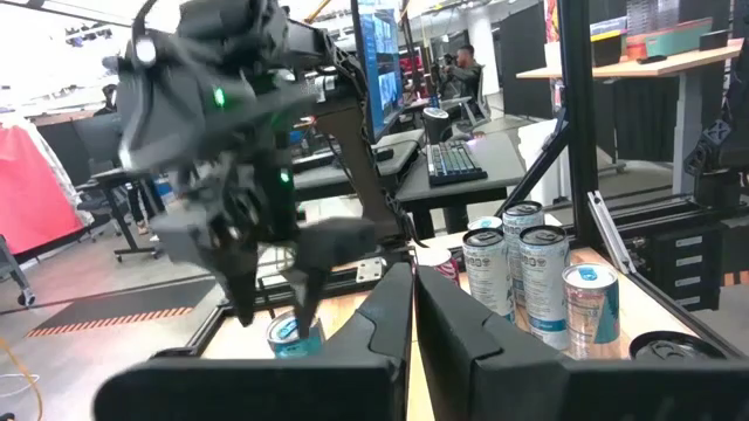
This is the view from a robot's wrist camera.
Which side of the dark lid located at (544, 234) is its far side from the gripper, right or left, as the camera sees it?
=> Right.
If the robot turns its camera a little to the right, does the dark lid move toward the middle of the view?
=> Yes.
